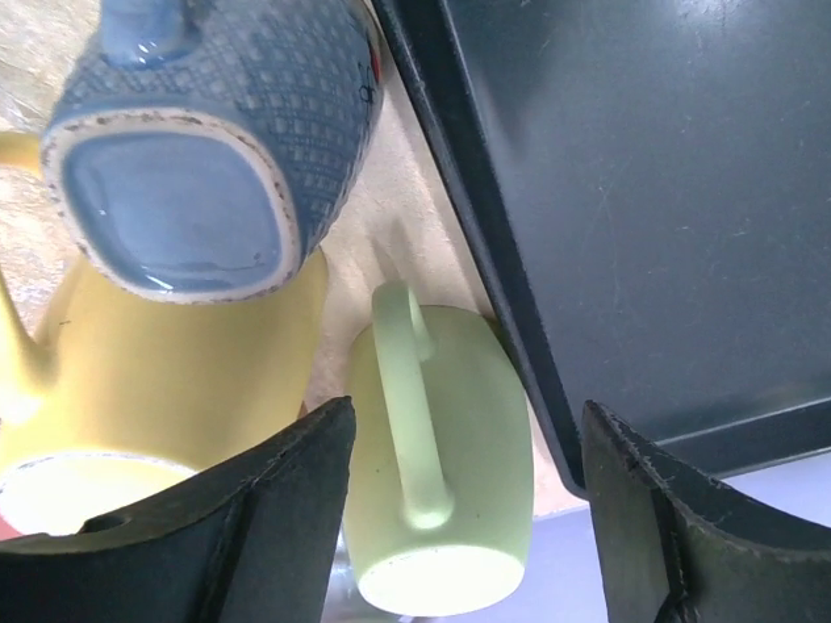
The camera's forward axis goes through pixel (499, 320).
What are the components, in centimetres, of the vector that starts at the fingertips and ends at the light green mug? Use camera axes x right, y up, z backward. -> -1.1, -3.7, -3.1
Please report the offset of the blue patterned vessel from the fingertips as a signed x, y, z triple in centimetres along the camera axes x right, y up, z backward. -> -3.9, 6.0, 5.5
